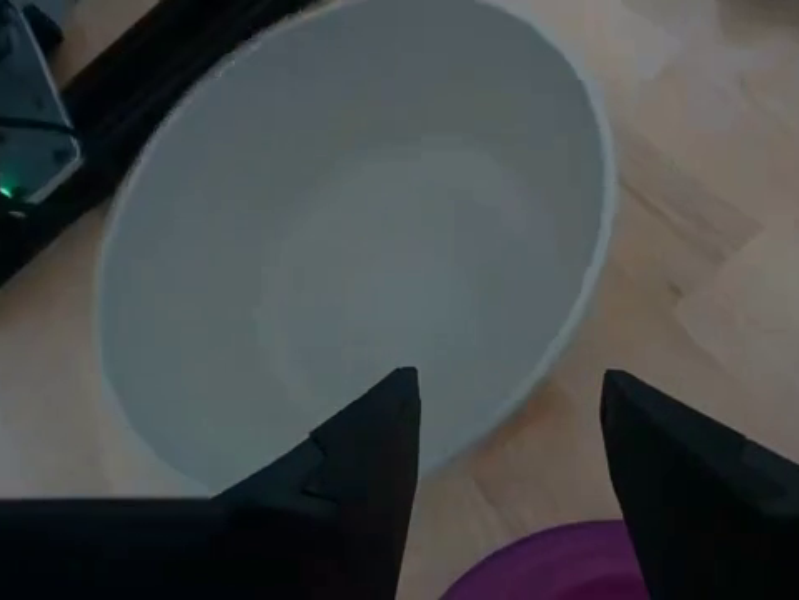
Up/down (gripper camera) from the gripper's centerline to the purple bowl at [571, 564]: Down
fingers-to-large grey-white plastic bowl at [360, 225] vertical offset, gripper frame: Up by 3 millimeters
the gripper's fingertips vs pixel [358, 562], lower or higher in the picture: Higher
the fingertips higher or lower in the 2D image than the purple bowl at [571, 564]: Higher
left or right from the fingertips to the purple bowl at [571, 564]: Right
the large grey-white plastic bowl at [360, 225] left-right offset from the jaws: Left by 51 millimeters
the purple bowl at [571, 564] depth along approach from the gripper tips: 30 millimeters
